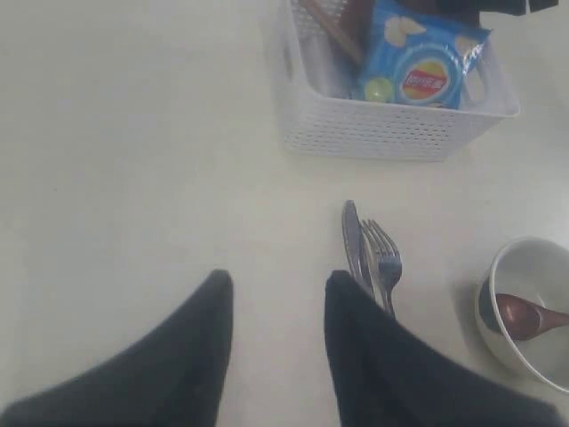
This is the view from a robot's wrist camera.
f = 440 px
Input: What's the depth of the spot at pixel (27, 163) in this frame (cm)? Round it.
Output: 35 centimetres.
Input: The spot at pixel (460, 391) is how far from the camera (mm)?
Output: 62 millimetres.
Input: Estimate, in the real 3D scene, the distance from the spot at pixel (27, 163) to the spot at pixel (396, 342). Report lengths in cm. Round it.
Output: 35 centimetres.
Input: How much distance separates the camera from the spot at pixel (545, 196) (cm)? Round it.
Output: 51 centimetres.
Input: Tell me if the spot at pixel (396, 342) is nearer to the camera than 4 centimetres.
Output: No.
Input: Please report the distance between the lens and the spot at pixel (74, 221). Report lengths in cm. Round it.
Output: 34 centimetres.
